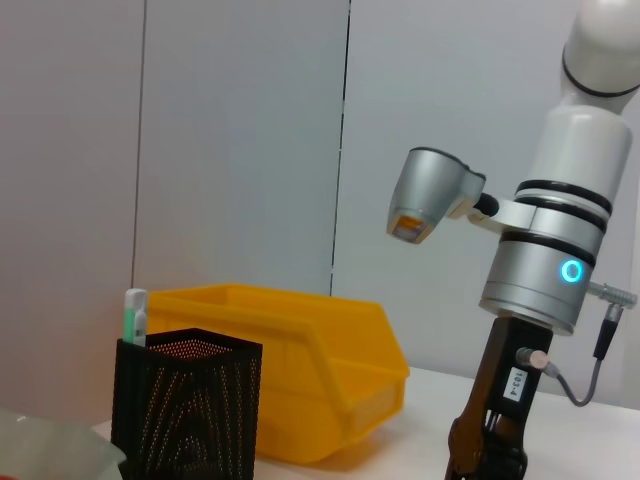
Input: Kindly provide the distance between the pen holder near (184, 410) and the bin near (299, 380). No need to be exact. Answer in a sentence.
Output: The real-world distance between the pen holder near (184, 410) and the bin near (299, 380) is approximately 12 cm.
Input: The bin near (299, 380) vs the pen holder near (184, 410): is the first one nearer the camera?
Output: No.
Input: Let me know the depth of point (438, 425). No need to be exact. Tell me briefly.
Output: Looking through the camera, point (438, 425) is about 61 cm away.
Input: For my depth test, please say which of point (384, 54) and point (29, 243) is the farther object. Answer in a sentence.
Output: Of point (384, 54) and point (29, 243), the more remote from the camera is point (384, 54).
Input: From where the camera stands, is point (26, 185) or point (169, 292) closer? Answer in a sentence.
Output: In the depth comparison of point (26, 185) and point (169, 292), the closer one is point (26, 185).
